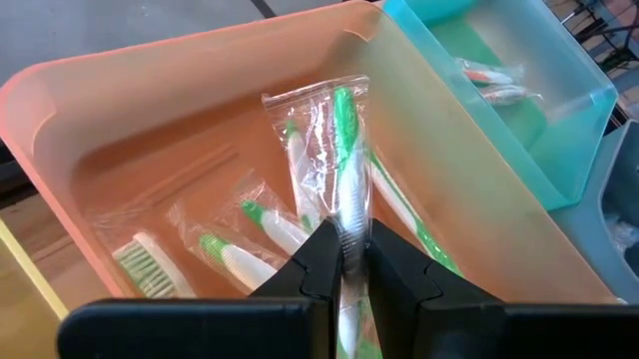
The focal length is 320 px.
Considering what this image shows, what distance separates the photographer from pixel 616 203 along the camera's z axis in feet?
1.05

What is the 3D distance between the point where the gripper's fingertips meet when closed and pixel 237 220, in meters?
0.07

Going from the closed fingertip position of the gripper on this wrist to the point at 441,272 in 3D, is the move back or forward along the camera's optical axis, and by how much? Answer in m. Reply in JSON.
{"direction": "back", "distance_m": 0.042}

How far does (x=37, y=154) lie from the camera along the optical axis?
10.2cm

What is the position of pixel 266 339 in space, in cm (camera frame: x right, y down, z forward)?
(-0.6, 1.7, 3.5)

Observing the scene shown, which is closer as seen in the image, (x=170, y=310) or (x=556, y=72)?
(x=170, y=310)

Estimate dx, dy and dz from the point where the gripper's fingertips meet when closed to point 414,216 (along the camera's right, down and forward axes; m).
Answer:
(0.049, 0.003, 0.096)

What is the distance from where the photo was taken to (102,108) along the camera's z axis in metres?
0.12

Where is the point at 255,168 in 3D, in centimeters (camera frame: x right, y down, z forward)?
(-3.6, -0.8, 17.7)

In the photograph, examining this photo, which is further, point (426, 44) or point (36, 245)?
point (426, 44)

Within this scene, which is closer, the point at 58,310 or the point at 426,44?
the point at 58,310

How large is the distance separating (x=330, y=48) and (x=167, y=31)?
1.25m

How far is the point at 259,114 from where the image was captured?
0.634 feet

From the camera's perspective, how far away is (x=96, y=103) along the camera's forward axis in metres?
0.12

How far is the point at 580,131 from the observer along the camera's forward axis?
307 mm

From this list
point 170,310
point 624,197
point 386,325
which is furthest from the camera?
point 624,197

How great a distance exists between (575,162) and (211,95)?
271mm

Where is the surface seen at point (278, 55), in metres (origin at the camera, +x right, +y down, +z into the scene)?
(-0.024, -0.071, 0.179)

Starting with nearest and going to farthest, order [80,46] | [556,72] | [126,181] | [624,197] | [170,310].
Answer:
[170,310] → [126,181] → [624,197] → [556,72] → [80,46]

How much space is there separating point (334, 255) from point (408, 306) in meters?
0.02

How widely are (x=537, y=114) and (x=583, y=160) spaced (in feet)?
0.51

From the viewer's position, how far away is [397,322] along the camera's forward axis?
0.226ft

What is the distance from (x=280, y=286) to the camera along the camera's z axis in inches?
2.45

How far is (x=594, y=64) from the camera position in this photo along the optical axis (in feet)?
1.14

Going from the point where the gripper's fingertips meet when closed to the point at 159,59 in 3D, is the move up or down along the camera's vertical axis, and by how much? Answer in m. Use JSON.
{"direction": "up", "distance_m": 0.067}

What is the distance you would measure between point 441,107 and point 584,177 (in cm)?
11.6

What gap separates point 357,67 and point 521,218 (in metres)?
0.14
